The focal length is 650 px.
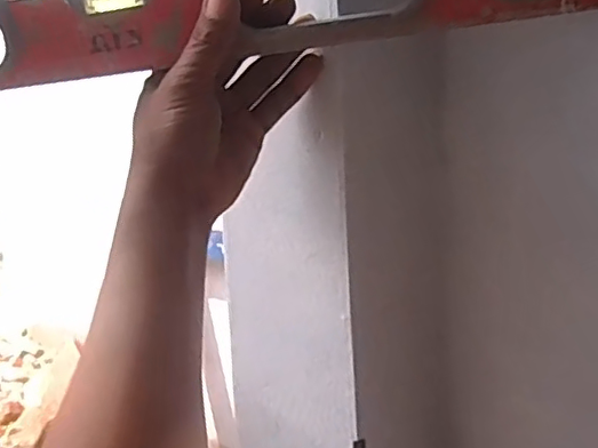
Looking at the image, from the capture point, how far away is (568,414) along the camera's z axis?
0.457 m

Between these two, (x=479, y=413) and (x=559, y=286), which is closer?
(x=559, y=286)

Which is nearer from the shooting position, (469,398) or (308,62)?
(308,62)

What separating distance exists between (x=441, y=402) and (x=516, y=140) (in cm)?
20.7

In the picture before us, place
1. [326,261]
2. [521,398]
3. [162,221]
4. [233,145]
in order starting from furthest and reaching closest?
[521,398] → [326,261] → [233,145] → [162,221]

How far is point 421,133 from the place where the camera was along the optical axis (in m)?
0.475

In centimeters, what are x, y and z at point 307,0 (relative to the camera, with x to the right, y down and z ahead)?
(0.5, -13.7, 38.8)

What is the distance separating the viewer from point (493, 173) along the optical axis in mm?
449

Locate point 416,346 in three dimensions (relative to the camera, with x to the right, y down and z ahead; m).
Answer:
(0.085, 0.089, 0.526)

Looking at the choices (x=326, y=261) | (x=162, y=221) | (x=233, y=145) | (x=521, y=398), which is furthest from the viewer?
(x=521, y=398)

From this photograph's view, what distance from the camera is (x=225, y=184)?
1.239 ft

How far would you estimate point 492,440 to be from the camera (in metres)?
0.500

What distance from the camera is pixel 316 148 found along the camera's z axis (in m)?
0.415

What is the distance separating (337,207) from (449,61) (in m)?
0.128

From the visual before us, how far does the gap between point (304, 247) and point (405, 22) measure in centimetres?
16.2

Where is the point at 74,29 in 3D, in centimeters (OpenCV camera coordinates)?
(-12.9, -11.2, 35.2)

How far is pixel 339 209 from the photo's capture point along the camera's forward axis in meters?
0.416

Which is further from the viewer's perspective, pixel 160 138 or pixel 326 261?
pixel 326 261

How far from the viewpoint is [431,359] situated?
521mm

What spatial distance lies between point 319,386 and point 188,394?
14.9 centimetres

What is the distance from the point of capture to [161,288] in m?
0.333

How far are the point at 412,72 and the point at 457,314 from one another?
0.176 meters

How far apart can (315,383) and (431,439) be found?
0.391 feet
